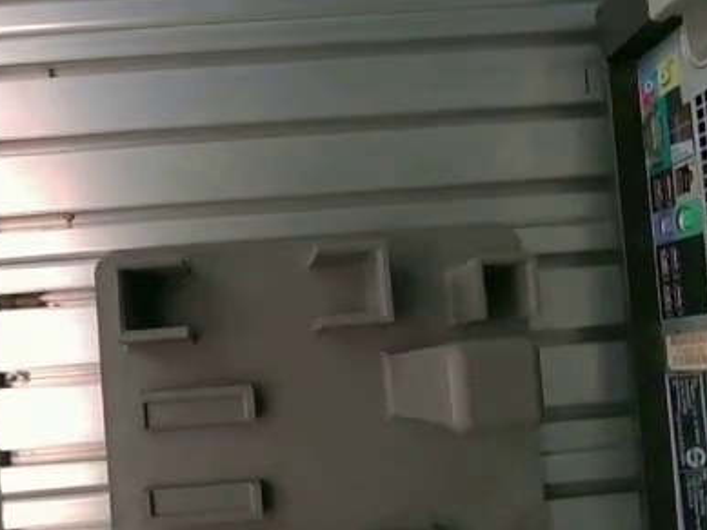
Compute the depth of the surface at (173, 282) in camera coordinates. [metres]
0.354 metres

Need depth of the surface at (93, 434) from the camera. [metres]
0.343 metres

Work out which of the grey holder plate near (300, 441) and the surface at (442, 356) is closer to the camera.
The surface at (442, 356)

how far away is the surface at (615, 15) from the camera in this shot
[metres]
0.385 metres

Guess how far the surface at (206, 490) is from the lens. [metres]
0.332 metres

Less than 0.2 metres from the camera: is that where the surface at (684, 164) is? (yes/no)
No

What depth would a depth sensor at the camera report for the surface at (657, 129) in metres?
0.375 metres

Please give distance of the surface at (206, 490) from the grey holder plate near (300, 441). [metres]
0.052 metres

